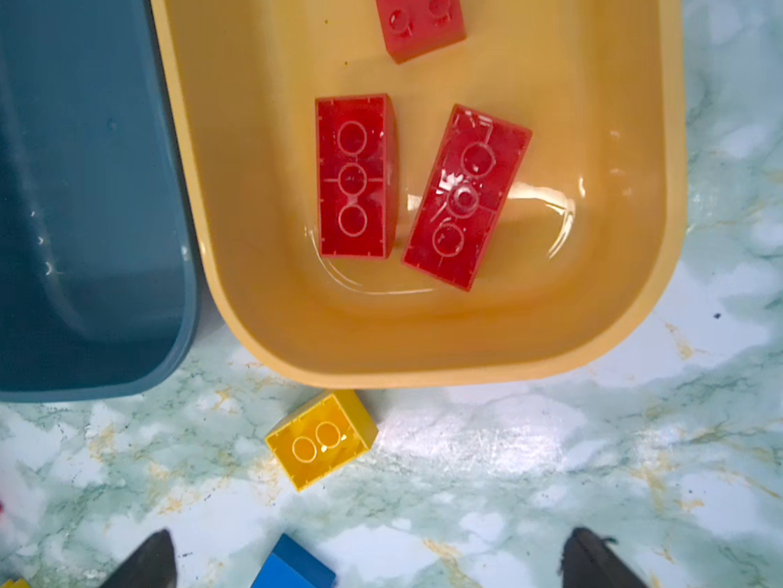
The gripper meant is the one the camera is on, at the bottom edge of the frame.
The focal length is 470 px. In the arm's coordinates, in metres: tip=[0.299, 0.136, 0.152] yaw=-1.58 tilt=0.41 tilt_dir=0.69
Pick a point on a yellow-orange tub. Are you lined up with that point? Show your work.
Yellow-orange tub: pixel (450, 367)
Where the gripper would land: (437, 352)
Gap right in the image ≈ 0.011 m
Gap up in the image ≈ 0.014 m (measured in the arm's xy plane; from this camera angle, the point appears below the landing spot)
Image right, in the arm's axes = (cos(yaw), sin(yaw)) = (cos(-1.58), sin(-1.58)) = (-0.009, -1.000)
Image up, in the arm's axes = (-sin(yaw), cos(yaw)) = (1.000, -0.009)
Move = gap right × image right + gap up × image up = 0.011 × (-0.009, -1.000) + 0.014 × (1.000, -0.009) = (0.014, -0.011) m
Target = tip + move = (0.299, 0.136) + (0.014, -0.011) = (0.313, 0.125) m
Distance to move = √(0.014² + (-0.011)²) = 0.018 m
Lined up (within 0.02 m)? 0.018 < 0.02, so yes
